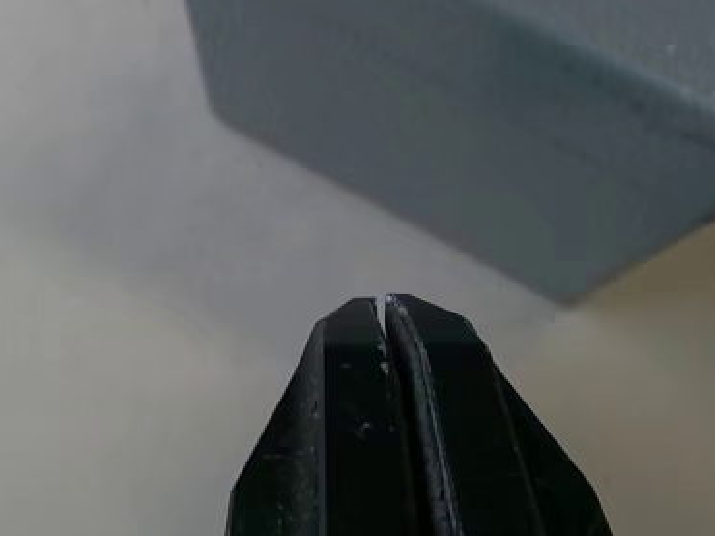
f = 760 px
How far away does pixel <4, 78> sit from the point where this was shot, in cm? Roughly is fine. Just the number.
13

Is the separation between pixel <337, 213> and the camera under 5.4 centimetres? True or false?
False.

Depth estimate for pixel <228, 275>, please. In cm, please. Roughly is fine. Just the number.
12

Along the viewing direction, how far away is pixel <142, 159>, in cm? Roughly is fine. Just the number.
13

